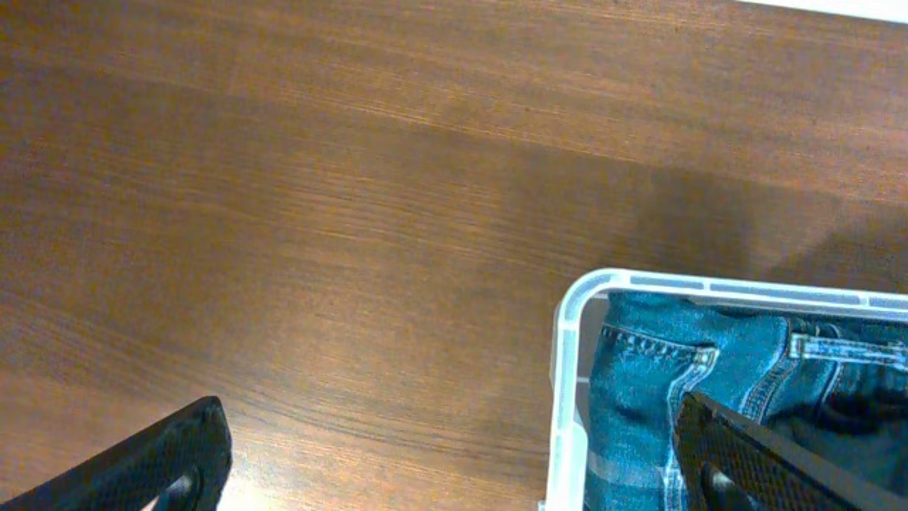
Measured sideways from the fingers, the position of the blue garment at (776, 364) is 18.5 cm to the right.
